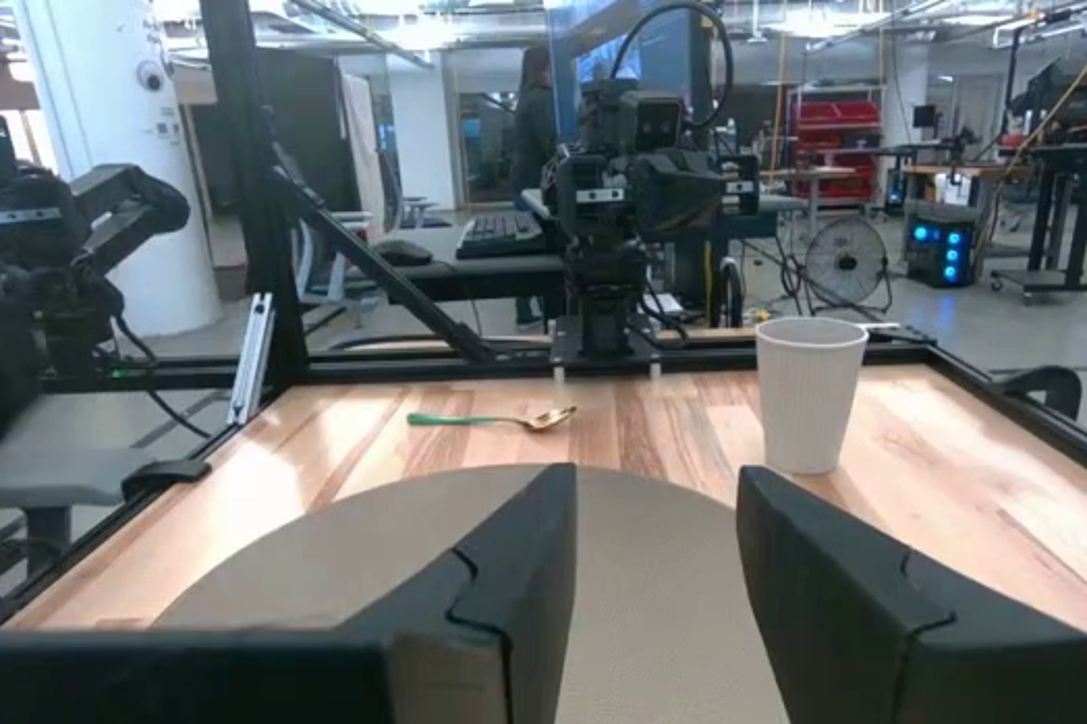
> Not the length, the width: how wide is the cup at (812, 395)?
About 67 mm.
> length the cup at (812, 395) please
Estimated 122 mm.
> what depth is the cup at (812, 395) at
Around 492 mm.
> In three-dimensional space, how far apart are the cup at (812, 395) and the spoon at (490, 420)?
approx 303 mm
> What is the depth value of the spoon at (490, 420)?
The spoon at (490, 420) sits about 649 mm away.
